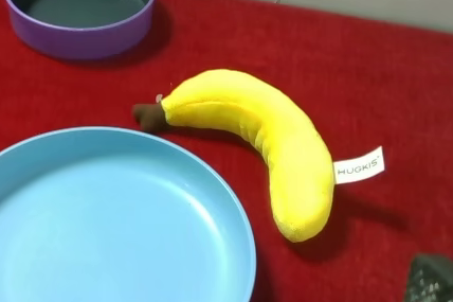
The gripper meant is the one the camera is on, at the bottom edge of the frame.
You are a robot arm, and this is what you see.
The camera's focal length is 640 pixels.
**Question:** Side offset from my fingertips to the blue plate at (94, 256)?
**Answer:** Left: 0.9 inches

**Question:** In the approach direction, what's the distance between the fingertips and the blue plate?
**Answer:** ~11.0 inches

